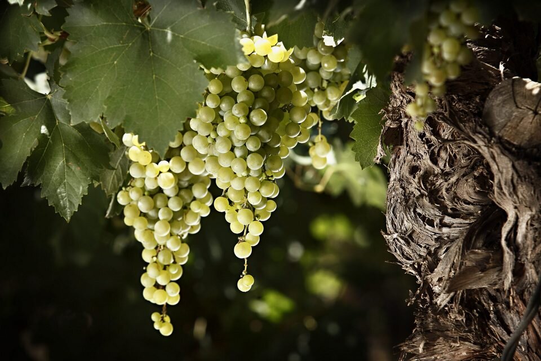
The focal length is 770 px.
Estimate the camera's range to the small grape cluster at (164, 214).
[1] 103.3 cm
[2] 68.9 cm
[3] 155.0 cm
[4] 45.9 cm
[2] 68.9 cm
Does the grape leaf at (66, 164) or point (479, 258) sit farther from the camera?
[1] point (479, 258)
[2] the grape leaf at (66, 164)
[2] the grape leaf at (66, 164)
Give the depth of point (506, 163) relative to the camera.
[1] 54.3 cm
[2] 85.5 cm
[1] 54.3 cm
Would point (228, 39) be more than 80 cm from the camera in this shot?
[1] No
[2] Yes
[1] No
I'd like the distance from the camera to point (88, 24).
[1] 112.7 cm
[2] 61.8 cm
[2] 61.8 cm
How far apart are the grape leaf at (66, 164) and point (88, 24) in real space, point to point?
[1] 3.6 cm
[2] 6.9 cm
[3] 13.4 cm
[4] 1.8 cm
[3] 13.4 cm
